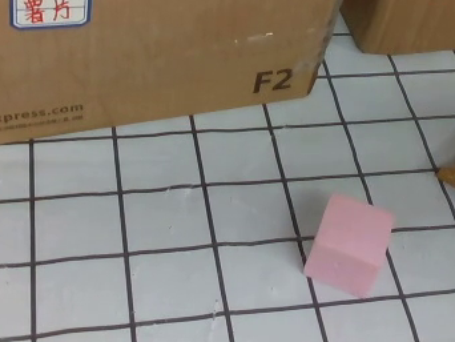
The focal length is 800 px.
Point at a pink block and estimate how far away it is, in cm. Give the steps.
Pixel: (353, 237)
Endpoints: (336, 287), (366, 203)
Size in pixels = sqrt((366 - 336)^2 + (287 - 203)^2) = 89 px
Actual size ≈ 4.6 cm
Distance = focal length * actual size / size in pixels = 800 * 4.6 / 89 = 41.3 cm
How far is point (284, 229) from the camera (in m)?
0.444
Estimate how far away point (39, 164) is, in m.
0.453
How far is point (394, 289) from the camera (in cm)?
42.7
